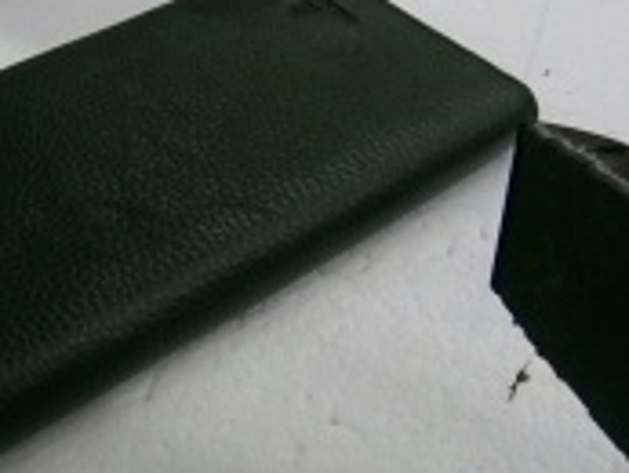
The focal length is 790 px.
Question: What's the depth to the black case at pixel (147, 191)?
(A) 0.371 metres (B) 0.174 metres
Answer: B

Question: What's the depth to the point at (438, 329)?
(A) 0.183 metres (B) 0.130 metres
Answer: A

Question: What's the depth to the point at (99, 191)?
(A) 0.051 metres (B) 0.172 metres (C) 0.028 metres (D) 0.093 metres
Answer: B

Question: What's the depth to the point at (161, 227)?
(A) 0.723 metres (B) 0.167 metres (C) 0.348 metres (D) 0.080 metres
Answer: B

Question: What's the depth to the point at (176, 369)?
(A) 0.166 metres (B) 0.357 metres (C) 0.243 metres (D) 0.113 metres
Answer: A

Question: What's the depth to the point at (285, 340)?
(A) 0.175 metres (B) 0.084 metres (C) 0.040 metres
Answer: A

